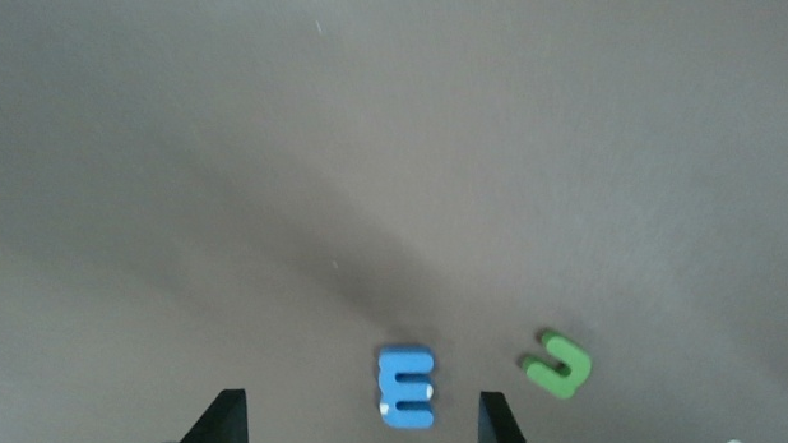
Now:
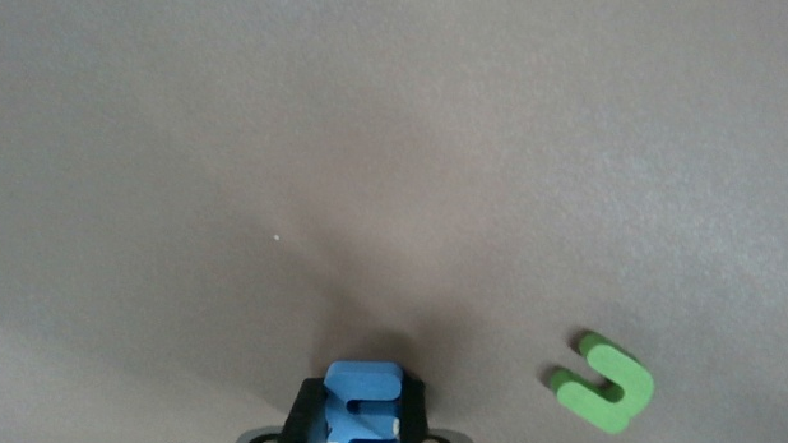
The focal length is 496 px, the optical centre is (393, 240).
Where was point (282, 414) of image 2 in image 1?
[333, 389]
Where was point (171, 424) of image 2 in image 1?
[251, 399]
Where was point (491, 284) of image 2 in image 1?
[482, 296]
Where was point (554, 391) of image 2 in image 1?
[524, 370]
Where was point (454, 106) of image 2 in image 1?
[458, 179]
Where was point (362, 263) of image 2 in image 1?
[394, 282]
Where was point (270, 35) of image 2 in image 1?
[337, 130]
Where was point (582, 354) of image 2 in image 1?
[543, 344]
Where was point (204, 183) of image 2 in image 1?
[286, 227]
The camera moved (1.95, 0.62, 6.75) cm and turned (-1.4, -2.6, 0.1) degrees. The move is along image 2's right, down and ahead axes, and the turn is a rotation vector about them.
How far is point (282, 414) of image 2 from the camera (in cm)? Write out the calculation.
Match in image 1: (333, 389)
Lens distortion: small
With the camera's turn undone = (333, 389) rotated by (1.4, 2.6, -0.1) degrees = (356, 375)
Parallax in x = 356 - 282 = 74 px
Pixels from centre = 356 - 393 = -37 px
Depth = (focal length · move right - pixels from centre · move ahead) / parallax = (496 · 1.95 - (-37) · 6.75) / 74 = (967.2 - (-249.75)) / 74 = 1216.95 / 74 = 16.4 cm
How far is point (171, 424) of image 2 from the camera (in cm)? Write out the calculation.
Match in image 1: (251, 399)
Lens distortion: small
With the camera's turn undone = (251, 399) rotated by (1.4, 2.6, -0.1) degrees = (276, 384)
Parallax in x = 276 - 171 = 105 px
Pixels from centre = 276 - 393 = -117 px
Depth = (focal length · move right - pixels from centre · move ahead) / parallax = (496 · 1.95 - (-117) · 6.75) / 105 = (967.2 - (-789.75)) / 105 = 1756.95 / 105 = 16.7 cm
